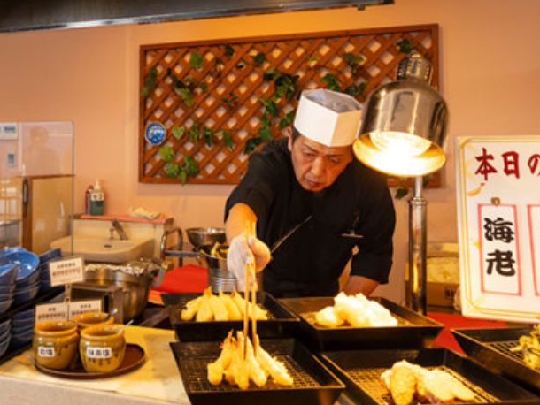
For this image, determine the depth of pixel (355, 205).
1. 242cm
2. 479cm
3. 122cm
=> 1. 242cm
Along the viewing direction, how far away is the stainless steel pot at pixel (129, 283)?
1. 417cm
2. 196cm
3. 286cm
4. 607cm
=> 2. 196cm
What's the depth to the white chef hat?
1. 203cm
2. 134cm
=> 1. 203cm
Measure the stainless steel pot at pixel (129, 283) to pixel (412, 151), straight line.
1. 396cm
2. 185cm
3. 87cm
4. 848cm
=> 3. 87cm
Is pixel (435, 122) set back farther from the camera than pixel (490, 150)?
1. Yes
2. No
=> 2. No
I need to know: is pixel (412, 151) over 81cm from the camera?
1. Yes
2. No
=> 1. Yes
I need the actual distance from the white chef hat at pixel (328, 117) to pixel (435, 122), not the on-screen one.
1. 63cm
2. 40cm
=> 1. 63cm
